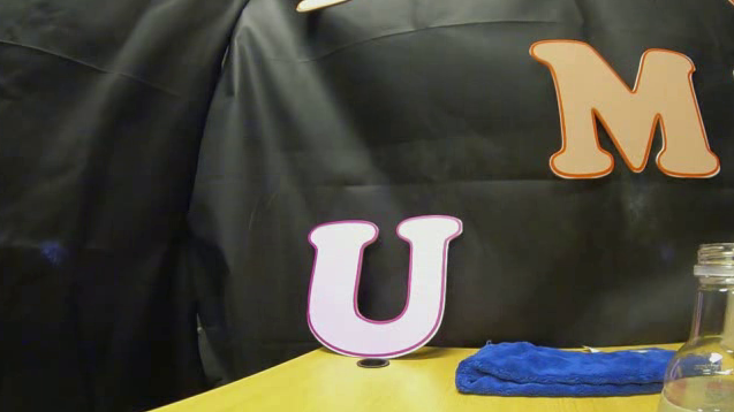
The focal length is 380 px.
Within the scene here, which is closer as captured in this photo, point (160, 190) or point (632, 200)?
point (632, 200)

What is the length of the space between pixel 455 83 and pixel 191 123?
607mm

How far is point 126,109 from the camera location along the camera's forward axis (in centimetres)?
66.2

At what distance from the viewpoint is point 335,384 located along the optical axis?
46.6cm

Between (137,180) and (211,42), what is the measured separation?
491mm

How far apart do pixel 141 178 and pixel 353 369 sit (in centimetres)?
60.8

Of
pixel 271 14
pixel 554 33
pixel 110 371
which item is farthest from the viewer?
pixel 271 14

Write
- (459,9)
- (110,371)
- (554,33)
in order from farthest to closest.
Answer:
(459,9) > (554,33) > (110,371)

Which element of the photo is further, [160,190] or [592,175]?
[160,190]

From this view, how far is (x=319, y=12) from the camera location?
91.2cm

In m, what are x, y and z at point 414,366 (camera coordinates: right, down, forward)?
(0.074, 0.300, 0.551)

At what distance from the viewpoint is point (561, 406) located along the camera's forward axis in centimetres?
31.3

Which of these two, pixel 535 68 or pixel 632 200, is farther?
pixel 535 68

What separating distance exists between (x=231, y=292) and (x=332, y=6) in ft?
2.883

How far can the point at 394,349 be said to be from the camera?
60.5 cm

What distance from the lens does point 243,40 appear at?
90.6cm

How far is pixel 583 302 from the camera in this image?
1.965ft

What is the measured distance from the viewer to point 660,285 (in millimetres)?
537

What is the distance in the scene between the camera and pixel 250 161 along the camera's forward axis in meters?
0.811

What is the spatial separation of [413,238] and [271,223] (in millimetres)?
305

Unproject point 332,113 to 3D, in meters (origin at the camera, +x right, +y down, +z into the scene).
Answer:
(-0.084, -0.249, 0.845)

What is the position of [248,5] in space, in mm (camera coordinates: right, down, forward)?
(-391, -739, 976)

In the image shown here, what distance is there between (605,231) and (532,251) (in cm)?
15.2
